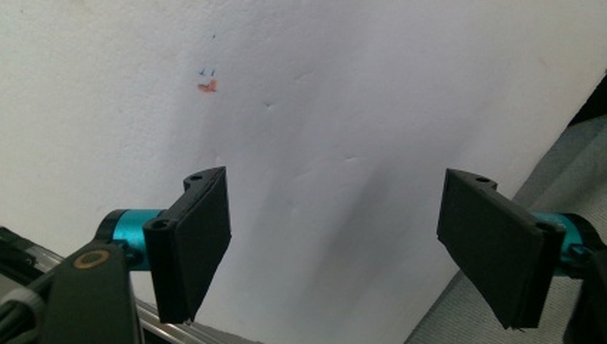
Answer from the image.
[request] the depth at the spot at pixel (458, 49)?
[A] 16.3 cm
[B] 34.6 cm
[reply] A
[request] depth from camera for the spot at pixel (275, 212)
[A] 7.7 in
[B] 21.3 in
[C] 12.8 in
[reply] A
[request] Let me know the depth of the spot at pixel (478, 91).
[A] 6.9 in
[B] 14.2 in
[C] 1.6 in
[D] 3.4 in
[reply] A
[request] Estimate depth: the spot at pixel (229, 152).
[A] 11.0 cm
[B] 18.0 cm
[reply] B
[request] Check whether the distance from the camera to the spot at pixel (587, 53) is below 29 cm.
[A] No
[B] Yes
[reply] B
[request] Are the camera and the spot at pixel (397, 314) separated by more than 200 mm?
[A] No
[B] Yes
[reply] B
